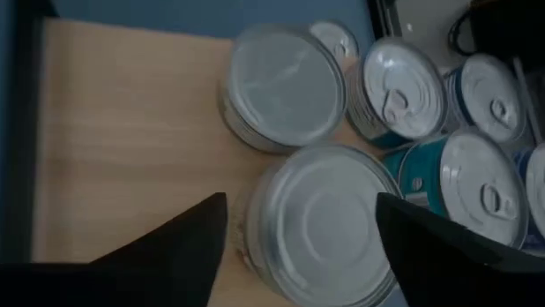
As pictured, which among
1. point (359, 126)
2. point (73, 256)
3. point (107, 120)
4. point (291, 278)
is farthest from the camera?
point (359, 126)

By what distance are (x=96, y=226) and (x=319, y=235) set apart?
12.3cm

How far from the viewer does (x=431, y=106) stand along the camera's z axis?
9.12 inches

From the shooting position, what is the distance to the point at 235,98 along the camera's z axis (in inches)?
6.75

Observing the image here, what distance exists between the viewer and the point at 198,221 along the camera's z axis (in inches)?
3.08

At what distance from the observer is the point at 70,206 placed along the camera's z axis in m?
0.16

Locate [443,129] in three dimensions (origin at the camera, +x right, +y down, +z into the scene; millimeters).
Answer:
(145, -21, 242)

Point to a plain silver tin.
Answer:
[320,226]

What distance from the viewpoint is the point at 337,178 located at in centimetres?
14.8

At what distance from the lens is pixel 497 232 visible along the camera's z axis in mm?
183

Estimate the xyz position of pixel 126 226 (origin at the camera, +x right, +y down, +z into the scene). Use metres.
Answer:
(-0.084, 0.042, 0.164)

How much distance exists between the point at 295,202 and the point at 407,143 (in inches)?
4.96

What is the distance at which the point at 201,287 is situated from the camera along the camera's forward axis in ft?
0.26

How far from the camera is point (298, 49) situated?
0.20 m

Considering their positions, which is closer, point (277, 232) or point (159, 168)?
point (277, 232)

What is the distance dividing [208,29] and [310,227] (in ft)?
1.05

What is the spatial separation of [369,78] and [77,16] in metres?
0.32
